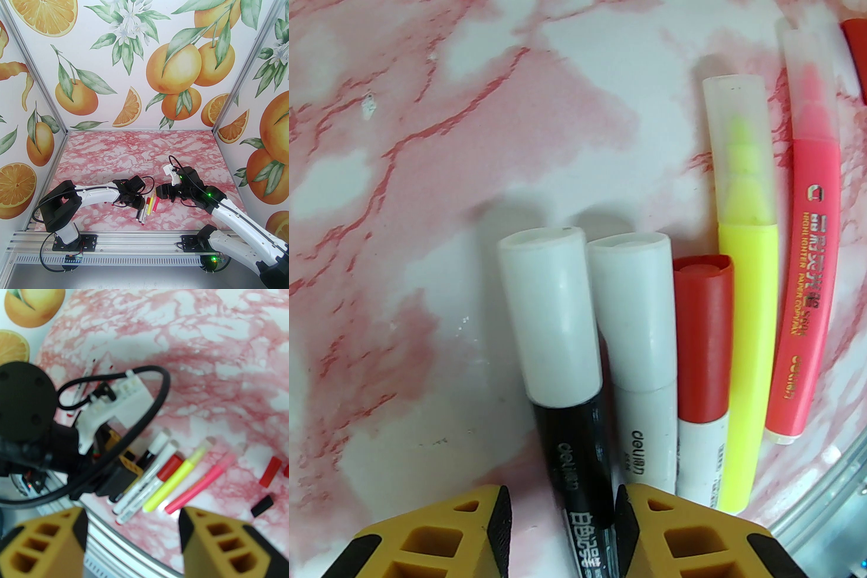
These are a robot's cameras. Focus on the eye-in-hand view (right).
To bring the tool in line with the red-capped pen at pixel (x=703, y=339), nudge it right.
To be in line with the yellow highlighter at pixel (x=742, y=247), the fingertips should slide 4.8 cm to the right.
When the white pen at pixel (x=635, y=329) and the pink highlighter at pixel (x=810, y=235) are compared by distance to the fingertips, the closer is the white pen.
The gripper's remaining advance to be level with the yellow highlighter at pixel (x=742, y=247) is 1.8 cm.
